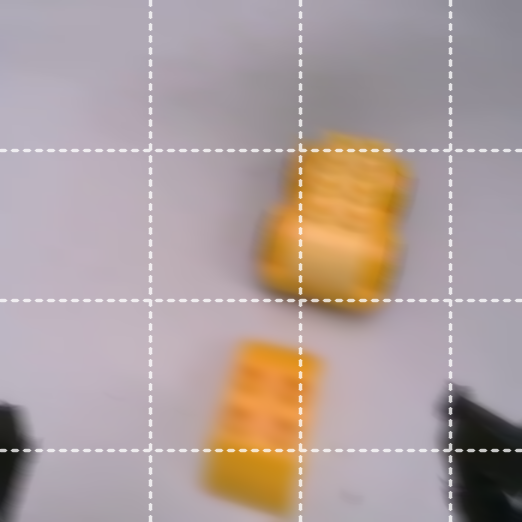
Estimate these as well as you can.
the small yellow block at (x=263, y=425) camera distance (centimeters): 15.2
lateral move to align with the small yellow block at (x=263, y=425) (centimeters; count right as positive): +1.0
